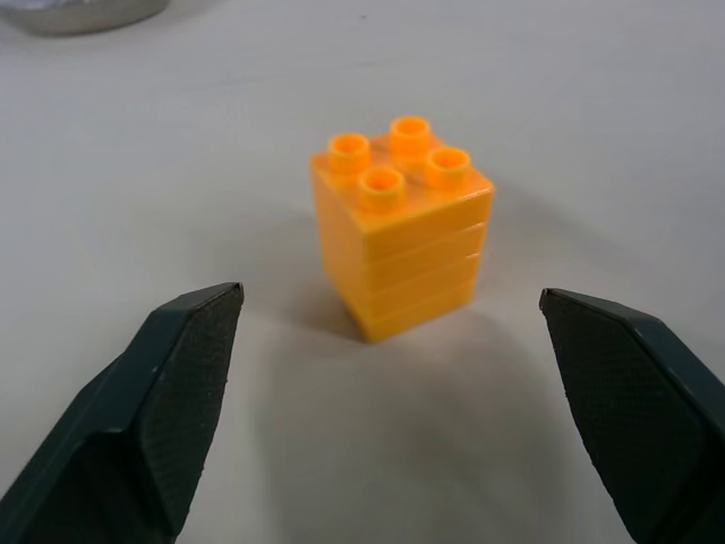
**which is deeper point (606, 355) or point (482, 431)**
point (482, 431)

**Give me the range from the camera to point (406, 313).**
124 millimeters

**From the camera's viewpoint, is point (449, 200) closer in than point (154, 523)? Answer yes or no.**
no

